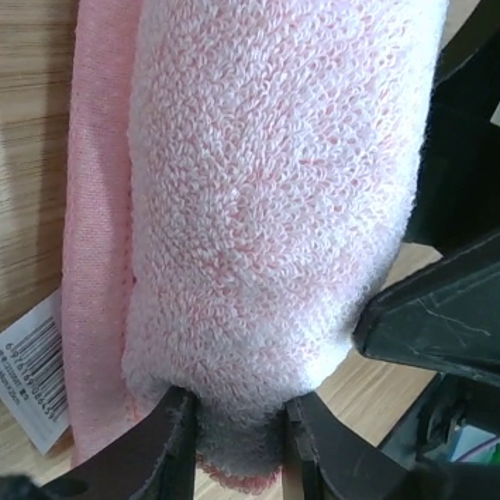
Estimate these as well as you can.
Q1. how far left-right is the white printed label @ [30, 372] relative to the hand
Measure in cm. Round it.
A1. Left: 5 centimetres

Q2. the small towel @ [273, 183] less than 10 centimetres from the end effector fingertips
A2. Yes

